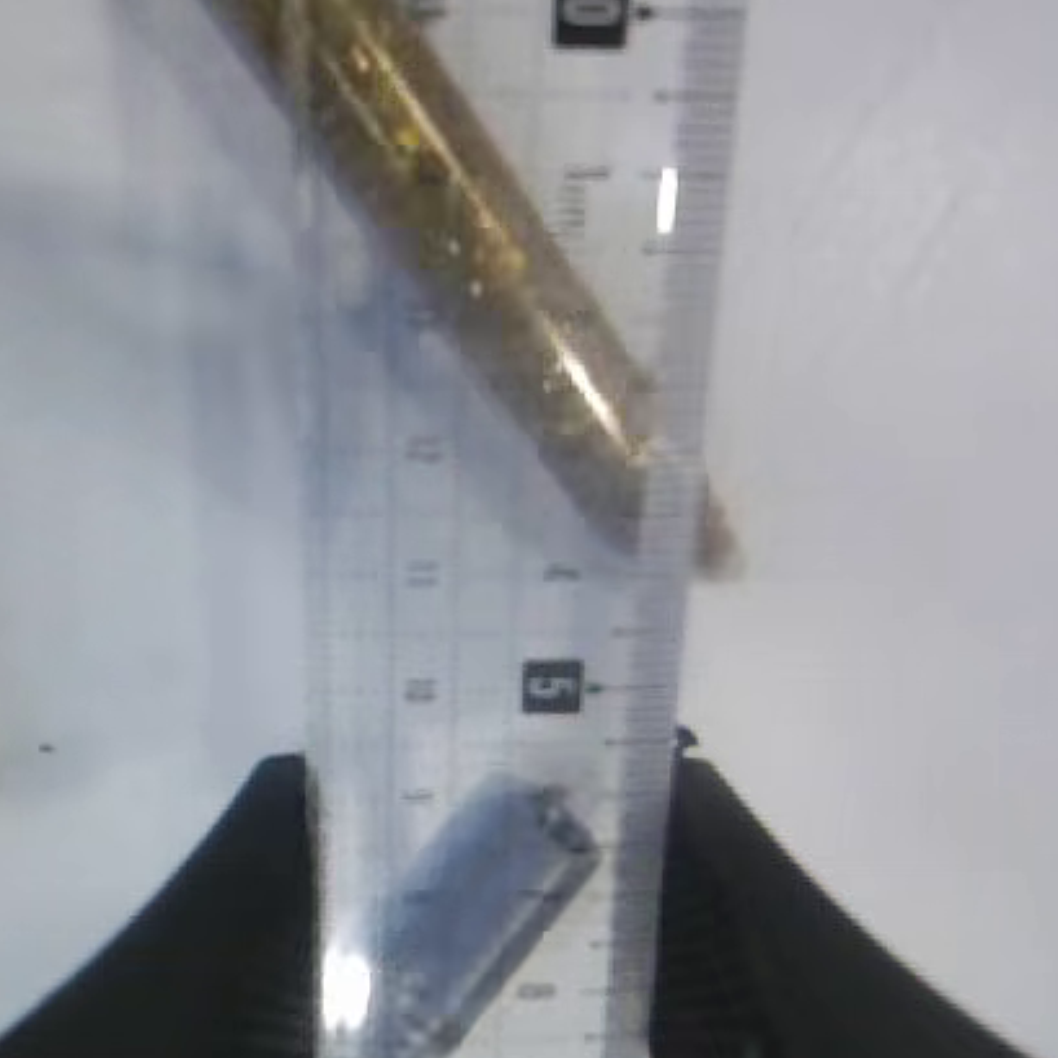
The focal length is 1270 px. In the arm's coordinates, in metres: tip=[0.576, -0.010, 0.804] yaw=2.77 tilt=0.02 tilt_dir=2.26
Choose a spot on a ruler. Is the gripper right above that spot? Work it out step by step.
Ruler: pixel (492, 660)
Spot straight below the gripper: (486, 850)
Gap right in the picture: about 0.000 m
Gap up in the picture: about 0.022 m
Picture right, in the arm's axes = (cos(yaw), sin(yaw)) = (cos(2.77), sin(2.77)) = (-0.932, 0.363)
Picture up, in the arm's axes = (-sin(yaw), cos(yaw)) = (-0.363, -0.932)
Move = gap right * picture right + gap up * picture up = 0.000 * (-0.932, 0.363) + 0.022 * (-0.363, -0.932) = (-0.008, -0.021) m
Target = tip + move = (0.576, -0.010) + (-0.008, -0.021) = (0.568, -0.031) m
Distance to move = sqrt((-0.008)^2 + (-0.021)^2) = 0.022 m
Lined up (within 0.02 m)? 0.022 >= 0.02, so no
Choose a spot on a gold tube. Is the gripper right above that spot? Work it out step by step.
Gold tube: pixel (474, 247)
Spot straight below the gripper: (486, 850)
Gap right in the picture: about -0.002 m
Gap up in the picture: about 0.057 m
Picture right, in the arm's axes = (cos(yaw), sin(yaw)) = (cos(2.77), sin(2.77)) = (-0.932, 0.363)
Picture up, in the arm's axes = (-sin(yaw), cos(yaw)) = (-0.363, -0.932)
Move = gap right * picture right + gap up * picture up = -0.002 * (-0.932, 0.363) + 0.057 * (-0.363, -0.932) = (-0.019, -0.054) m
Target = tip + move = (0.576, -0.010) + (-0.019, -0.054) = (0.557, -0.064) m
Distance to move = sqrt((-0.019)^2 + (-0.054)^2) = 0.057 m
Lined up (within 0.02 m)? 0.057 >= 0.02, so no
